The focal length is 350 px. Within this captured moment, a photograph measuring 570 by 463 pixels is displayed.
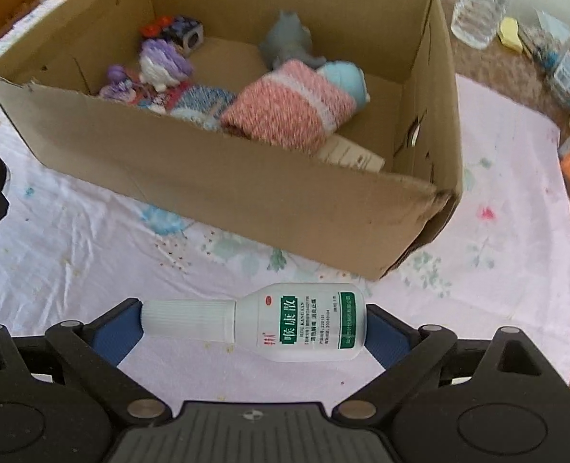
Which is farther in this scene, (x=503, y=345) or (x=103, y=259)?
(x=103, y=259)

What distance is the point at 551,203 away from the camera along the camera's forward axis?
0.272 meters

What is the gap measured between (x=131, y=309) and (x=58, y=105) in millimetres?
125

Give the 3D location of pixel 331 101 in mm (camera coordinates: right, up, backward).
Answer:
(31, 85, -223)

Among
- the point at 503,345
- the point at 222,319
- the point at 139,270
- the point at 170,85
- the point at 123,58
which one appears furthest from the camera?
the point at 123,58

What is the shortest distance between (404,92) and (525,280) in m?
0.201

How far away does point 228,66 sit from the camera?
313mm

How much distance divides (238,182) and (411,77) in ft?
0.737

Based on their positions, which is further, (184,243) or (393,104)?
(393,104)

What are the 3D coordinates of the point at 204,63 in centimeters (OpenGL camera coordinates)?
(-7.6, 16.3, -31.5)

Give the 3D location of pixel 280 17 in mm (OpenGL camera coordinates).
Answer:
(0, 189, -278)

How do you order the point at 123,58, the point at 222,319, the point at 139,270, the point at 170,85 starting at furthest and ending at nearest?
the point at 123,58 > the point at 170,85 > the point at 139,270 > the point at 222,319

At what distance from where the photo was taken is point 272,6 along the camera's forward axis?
0.286m

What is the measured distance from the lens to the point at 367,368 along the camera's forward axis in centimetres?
20.2

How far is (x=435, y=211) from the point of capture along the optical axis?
143 mm

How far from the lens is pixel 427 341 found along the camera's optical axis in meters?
0.085

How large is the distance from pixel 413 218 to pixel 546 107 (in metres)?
0.380

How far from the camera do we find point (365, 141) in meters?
0.283

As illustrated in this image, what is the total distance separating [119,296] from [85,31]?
0.223m

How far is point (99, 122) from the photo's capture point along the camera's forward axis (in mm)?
160

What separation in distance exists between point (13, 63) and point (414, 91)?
31.1cm

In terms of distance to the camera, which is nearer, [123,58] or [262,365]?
[262,365]

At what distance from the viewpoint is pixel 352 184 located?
0.469 ft
